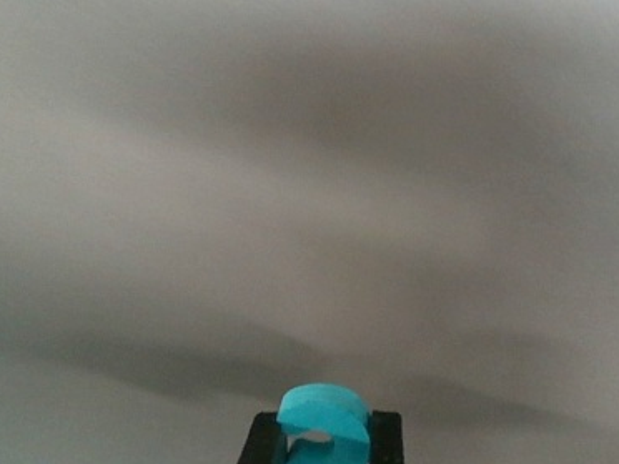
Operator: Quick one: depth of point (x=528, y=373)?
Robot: 17 cm
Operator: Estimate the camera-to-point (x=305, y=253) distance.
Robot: 16 cm
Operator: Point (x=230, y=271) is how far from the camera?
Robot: 17 cm
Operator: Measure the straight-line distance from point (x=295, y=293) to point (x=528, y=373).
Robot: 7 cm
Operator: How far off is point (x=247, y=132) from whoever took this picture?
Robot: 15 cm
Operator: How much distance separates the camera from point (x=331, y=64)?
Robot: 14 cm
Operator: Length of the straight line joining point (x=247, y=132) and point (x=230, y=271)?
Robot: 4 cm
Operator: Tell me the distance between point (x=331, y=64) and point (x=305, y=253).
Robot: 5 cm
